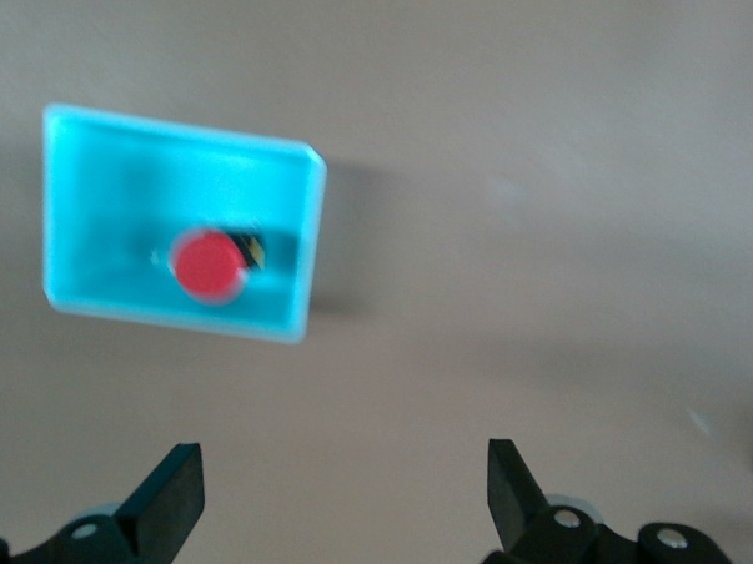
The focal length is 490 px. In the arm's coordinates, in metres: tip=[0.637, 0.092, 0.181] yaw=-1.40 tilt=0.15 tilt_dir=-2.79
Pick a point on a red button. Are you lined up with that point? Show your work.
Red button: pixel (209, 265)
Where the gripper would land: (356, 296)
Gap right in the image ≈ -0.076 m
Gap up in the image ≈ 0.044 m
Image right, in the arm's axes = (cos(yaw), sin(yaw)) = (cos(-1.40), sin(-1.40)) = (0.170, -0.985)
Image up, in the arm's axes = (-sin(yaw), cos(yaw)) = (0.985, 0.170)
Move = gap right * image right + gap up * image up = -0.076 * (0.170, -0.985) + 0.044 * (0.985, 0.170) = (0.030, 0.082) m
Goal = tip + move = (0.637, 0.092) + (0.030, 0.082) = (0.667, 0.174) m
Distance to move = sqrt(0.030^2 + 0.082^2) = 0.087 m
Lined up (within 0.02 m)? 0.087 >= 0.02, so no
